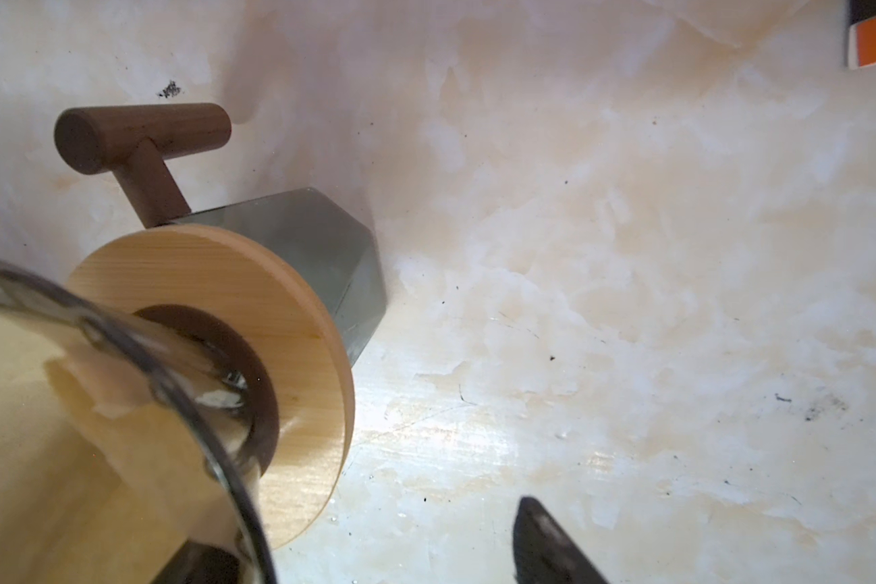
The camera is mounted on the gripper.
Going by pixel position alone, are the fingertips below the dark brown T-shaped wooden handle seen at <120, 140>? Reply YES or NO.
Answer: YES
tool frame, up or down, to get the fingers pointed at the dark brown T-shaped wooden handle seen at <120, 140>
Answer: up
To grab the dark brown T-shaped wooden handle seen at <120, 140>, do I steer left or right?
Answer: left
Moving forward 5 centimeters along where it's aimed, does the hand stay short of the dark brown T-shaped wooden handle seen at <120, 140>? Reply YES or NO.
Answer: YES
